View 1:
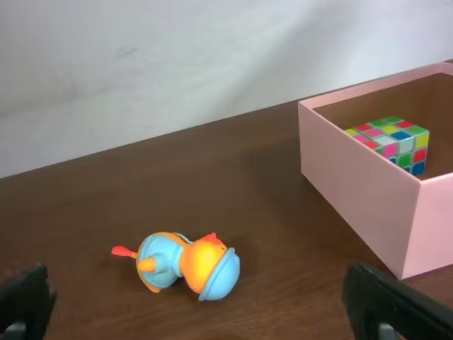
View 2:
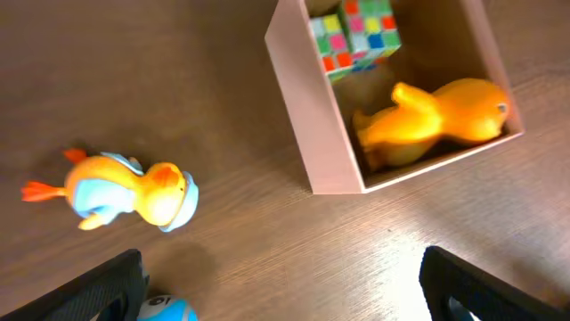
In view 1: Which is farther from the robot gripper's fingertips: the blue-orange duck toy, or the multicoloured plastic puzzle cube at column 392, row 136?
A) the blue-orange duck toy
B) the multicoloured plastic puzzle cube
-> B) the multicoloured plastic puzzle cube
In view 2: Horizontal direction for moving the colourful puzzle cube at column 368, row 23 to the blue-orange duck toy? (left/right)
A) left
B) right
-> A) left
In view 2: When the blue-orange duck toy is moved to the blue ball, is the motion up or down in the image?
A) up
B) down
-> B) down
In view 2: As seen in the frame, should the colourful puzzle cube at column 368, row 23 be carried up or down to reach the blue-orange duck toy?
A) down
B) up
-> A) down
